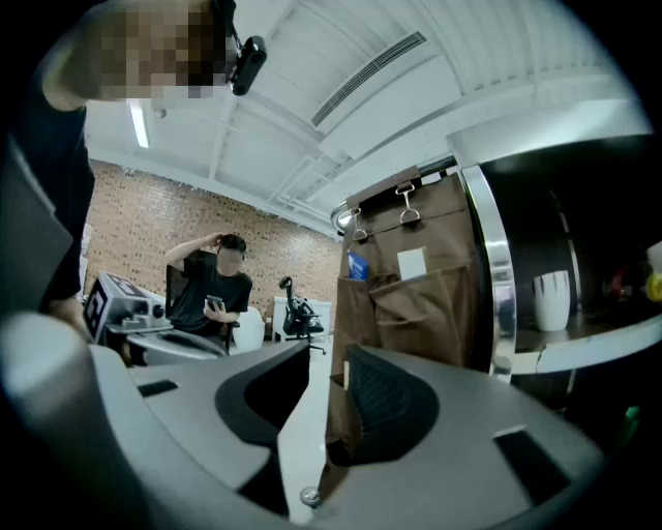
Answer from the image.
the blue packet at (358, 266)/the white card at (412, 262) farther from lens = blue packet
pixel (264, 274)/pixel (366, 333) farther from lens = pixel (264, 274)
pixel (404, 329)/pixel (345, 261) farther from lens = pixel (345, 261)
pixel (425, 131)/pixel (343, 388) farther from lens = pixel (425, 131)
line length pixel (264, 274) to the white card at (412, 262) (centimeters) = 284
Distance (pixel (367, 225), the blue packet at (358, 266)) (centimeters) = 11
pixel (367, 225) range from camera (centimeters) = 30
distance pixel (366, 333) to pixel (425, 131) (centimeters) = 233
